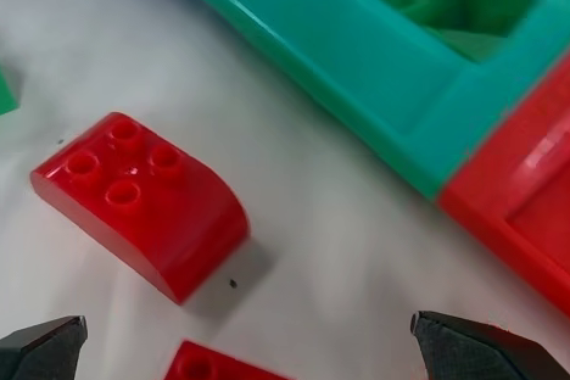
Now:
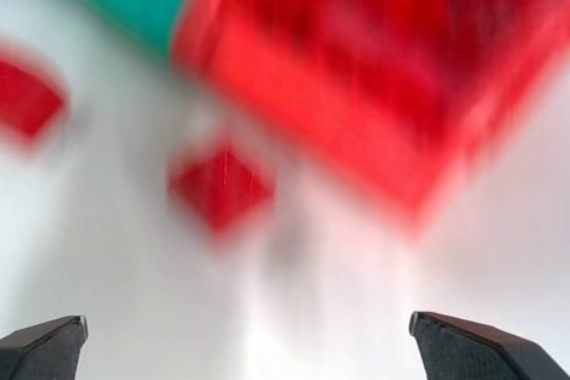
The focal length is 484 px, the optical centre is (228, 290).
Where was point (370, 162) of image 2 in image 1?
out of view
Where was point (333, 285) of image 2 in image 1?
out of view
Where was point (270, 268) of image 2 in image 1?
out of view
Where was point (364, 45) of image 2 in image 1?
out of view
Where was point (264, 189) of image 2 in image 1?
out of view
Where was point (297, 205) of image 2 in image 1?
out of view
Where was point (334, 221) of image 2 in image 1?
out of view
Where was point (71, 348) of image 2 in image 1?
on the gripper
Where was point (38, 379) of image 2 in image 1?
on the gripper
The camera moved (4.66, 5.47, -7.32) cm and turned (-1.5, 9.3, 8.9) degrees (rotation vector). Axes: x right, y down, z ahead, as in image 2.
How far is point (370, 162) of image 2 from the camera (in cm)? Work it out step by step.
In image 1: out of view, so can't triangulate
Depth ~ 18.3 cm
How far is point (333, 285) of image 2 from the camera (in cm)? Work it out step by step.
In image 1: out of view, so can't triangulate
Depth ~ 19.1 cm
